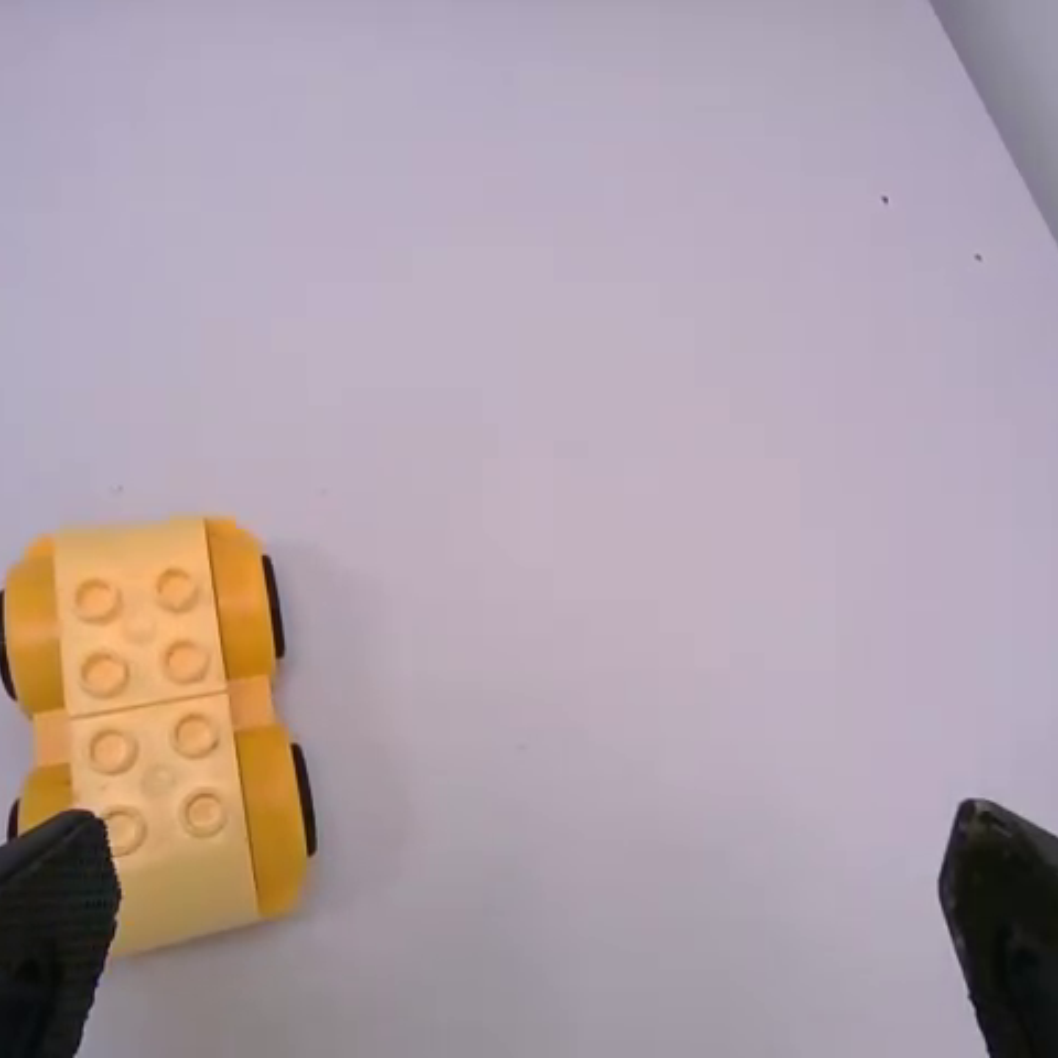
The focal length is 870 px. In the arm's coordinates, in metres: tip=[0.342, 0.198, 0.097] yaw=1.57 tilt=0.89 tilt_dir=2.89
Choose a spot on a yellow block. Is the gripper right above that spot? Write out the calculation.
Yellow block: at (157, 765)
Spot straight below the gripper: (368, 881)
Offset right in the image ~ -0.049 m
Offset up in the image ~ 0.021 m
Image right, in the arm's axes = (cos(yaw), sin(yaw)) = (cos(1.57), sin(1.57)) = (0.001, 1.000)
Image up, in the arm's axes = (-sin(yaw), cos(yaw)) = (-1.000, 0.001)
Move = offset right * image right + offset up * image up = -0.049 * (0.001, 1.000) + 0.021 * (-1.000, 0.001) = (-0.021, -0.049) m
Target = tip + move = (0.342, 0.198) + (-0.021, -0.049) = (0.321, 0.149) m
Distance to move = sqrt((-0.021)**2 + (-0.049)**2) = 0.053 m
Lined up (within 0.02 m)? 0.053 >= 0.02, so no
